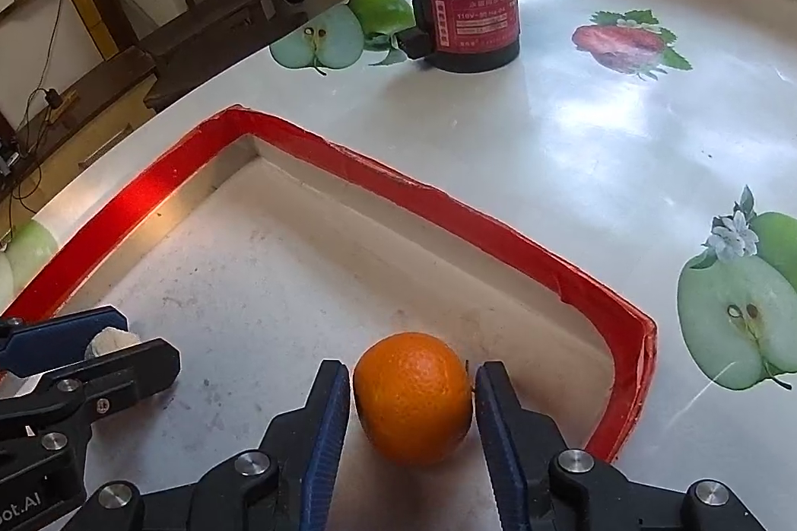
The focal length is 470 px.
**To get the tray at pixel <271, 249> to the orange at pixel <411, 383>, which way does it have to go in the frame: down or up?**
down

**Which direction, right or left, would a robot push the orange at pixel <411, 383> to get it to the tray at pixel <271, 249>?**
left

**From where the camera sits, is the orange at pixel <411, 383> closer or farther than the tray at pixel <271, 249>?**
closer

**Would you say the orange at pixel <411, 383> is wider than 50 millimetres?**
no

